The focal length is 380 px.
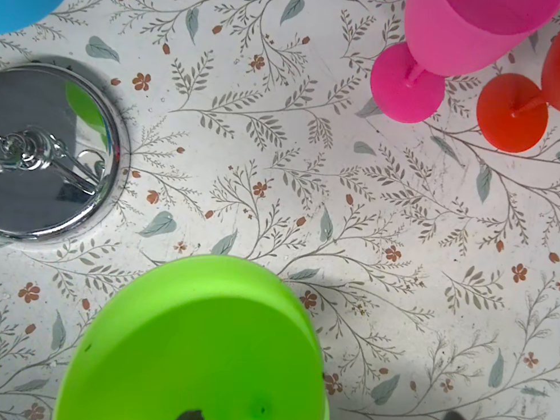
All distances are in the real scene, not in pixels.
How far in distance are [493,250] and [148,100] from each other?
35.5cm

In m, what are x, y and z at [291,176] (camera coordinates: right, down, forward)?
(0.012, -0.030, 0.364)

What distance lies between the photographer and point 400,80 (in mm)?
366

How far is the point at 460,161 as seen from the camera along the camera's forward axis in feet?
1.18

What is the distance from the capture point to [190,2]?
0.38m

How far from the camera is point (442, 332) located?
35.0cm

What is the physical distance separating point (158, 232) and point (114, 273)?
0.05 metres

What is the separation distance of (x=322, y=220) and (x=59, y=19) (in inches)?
11.66

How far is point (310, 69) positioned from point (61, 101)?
219 millimetres

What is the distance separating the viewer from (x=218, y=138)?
0.37 metres

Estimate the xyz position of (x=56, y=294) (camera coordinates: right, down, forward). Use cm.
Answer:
(-19.3, 7.0, 36.1)

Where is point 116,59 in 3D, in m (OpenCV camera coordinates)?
(-0.148, -0.130, 0.374)

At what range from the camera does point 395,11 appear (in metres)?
0.37

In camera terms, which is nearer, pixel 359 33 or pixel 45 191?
pixel 45 191

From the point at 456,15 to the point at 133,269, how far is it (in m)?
0.31

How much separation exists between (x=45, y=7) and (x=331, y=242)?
0.26 meters

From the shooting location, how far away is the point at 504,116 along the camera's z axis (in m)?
0.36

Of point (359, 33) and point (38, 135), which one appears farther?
point (359, 33)

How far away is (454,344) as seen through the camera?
34.9 centimetres

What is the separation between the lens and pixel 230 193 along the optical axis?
364mm
